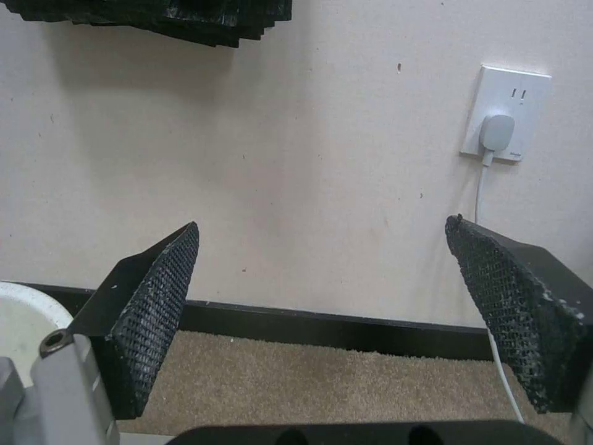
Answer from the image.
Q: What distance is there between the spot at [403, 42] and the spot at [119, 293]? Answer in cm.
A: 37.2
Q: Locate a wall socket with one point.
A: [507, 112]
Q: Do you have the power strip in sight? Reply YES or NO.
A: NO
